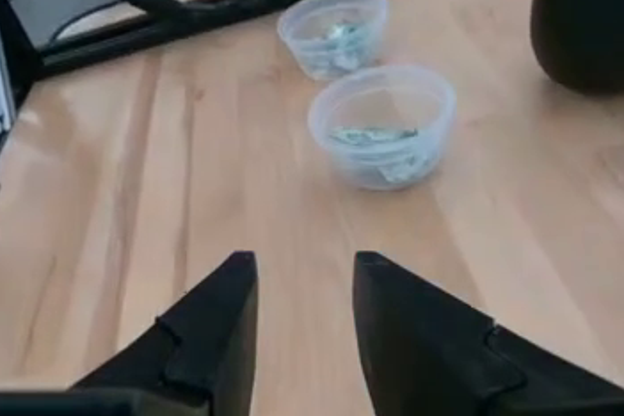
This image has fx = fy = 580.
Operator: Estimate how far from the lens the dark green mug seen at x=612, y=0 is. Answer in mm.
Robot: Roughly 379 millimetres.
Operator: Should the end effector go left or right so it's aligned with the dark green mug seen at x=612, y=0?
Robot: Right.
